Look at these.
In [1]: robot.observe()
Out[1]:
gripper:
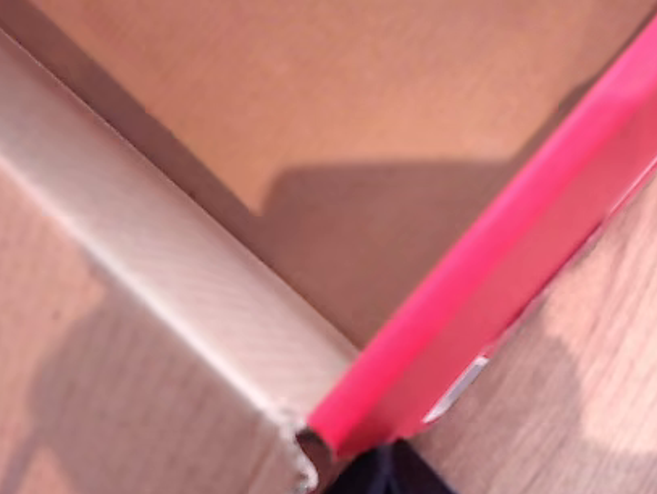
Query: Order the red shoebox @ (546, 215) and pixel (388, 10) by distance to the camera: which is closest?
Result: the red shoebox @ (546, 215)
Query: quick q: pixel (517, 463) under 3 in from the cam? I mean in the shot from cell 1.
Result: no
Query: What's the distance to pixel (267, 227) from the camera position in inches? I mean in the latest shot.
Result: 9.0 in
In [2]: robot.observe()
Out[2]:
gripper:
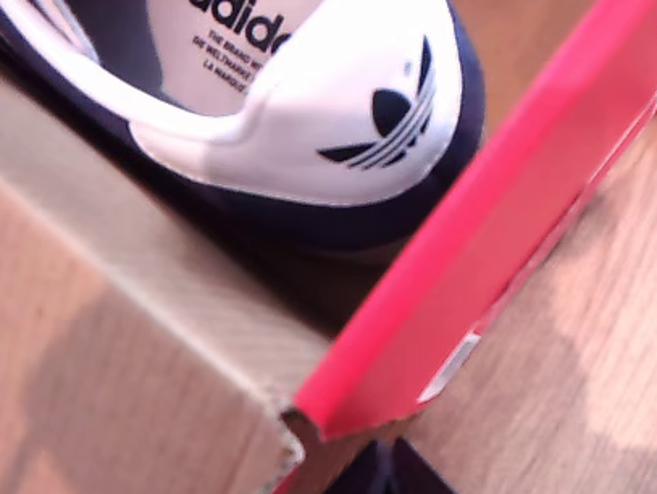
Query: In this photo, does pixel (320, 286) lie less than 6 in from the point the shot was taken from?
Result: no
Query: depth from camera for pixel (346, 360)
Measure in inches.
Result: 3.7 in
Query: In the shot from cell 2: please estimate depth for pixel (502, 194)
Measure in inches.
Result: 3.7 in
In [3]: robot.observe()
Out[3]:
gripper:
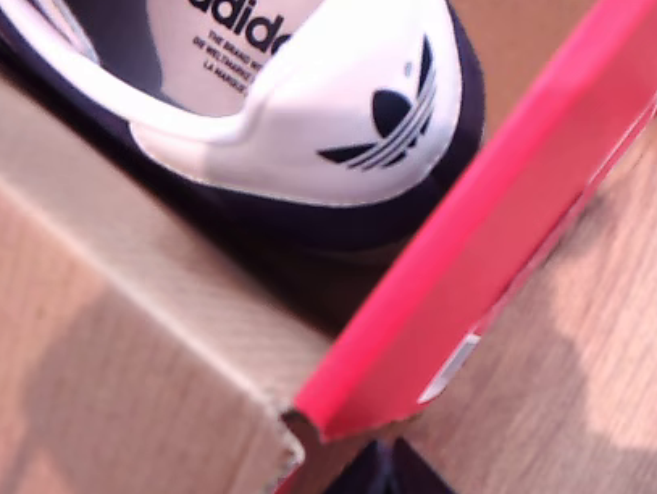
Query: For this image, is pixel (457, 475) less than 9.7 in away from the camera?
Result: yes
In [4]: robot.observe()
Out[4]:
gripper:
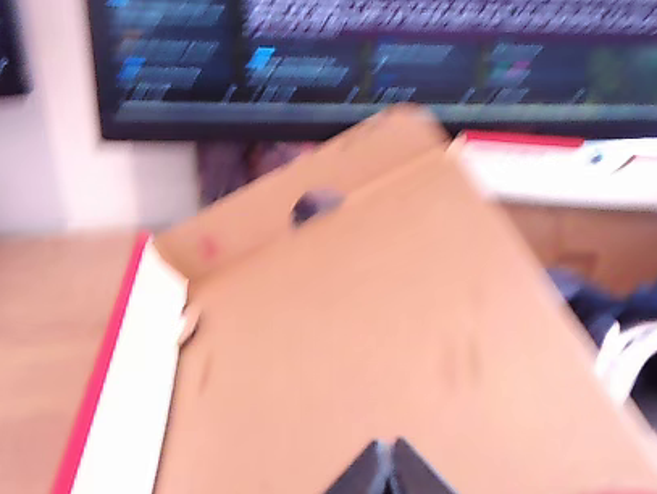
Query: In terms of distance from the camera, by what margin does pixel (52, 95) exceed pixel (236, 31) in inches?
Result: 4.2 in
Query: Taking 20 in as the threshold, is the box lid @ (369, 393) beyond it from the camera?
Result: no
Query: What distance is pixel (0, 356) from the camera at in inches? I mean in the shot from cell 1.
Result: 5.2 in
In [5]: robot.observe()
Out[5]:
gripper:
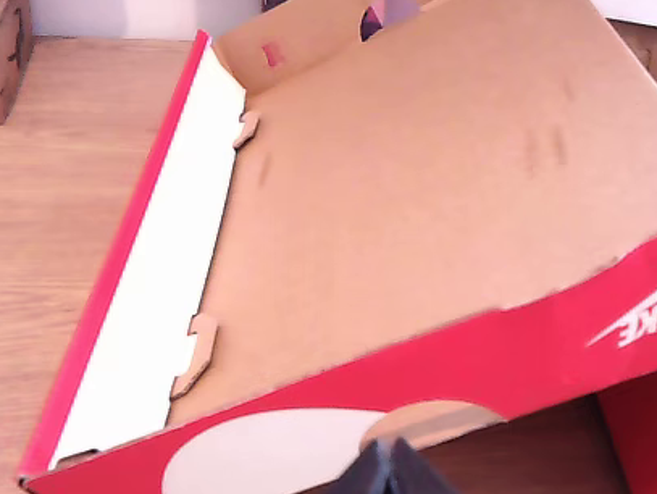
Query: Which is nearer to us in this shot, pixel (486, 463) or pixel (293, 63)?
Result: pixel (486, 463)
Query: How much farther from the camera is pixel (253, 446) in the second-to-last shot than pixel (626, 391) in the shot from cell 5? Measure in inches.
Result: 1.9 in
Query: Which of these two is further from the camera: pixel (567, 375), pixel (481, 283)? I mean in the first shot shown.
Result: pixel (567, 375)
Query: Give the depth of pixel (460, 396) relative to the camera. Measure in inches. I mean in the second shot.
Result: 7.8 in
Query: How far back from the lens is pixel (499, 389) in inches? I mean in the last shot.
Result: 6.8 in
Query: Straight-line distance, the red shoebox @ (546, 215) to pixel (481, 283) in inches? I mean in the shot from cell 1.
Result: 0.5 in
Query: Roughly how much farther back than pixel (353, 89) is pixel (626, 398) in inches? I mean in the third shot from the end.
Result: 2.6 in
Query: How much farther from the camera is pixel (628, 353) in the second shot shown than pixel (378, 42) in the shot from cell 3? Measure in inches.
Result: 2.7 in
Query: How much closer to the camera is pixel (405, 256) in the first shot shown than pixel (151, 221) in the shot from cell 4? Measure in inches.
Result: 16.6 in
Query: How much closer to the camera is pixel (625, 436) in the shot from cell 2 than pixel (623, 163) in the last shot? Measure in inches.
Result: 1.9 in
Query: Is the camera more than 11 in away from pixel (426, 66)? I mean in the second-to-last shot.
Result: yes
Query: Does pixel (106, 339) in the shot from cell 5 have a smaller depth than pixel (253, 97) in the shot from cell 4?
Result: yes
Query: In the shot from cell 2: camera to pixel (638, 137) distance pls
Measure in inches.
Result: 7.8 in
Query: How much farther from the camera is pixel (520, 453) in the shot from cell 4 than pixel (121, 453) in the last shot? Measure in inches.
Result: 1.6 in
